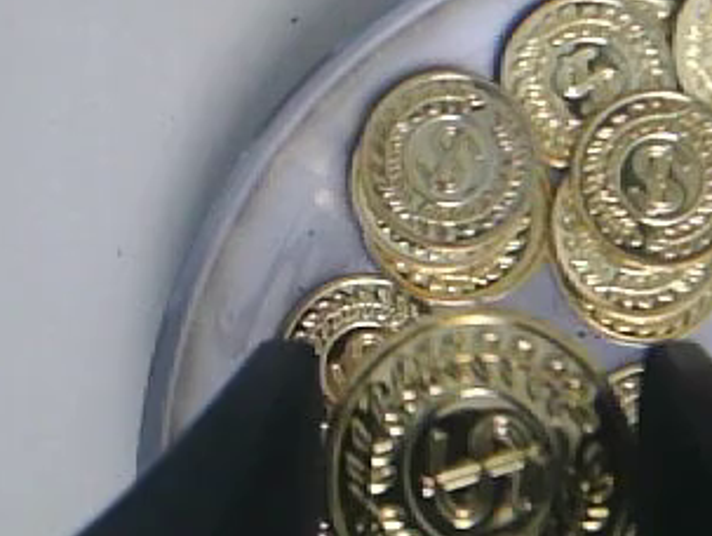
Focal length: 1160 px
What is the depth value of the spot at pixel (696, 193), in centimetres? Roughly 21.8 centimetres.
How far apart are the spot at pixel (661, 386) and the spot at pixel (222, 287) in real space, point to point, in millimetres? Roughly 129 millimetres in a straight line.
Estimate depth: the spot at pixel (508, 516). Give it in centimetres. I'd estimate 12.9 centimetres.
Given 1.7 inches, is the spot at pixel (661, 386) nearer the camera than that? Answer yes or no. no
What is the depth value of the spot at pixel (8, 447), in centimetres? 23.4 centimetres from the camera.
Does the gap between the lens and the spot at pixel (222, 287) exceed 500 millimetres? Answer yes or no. no
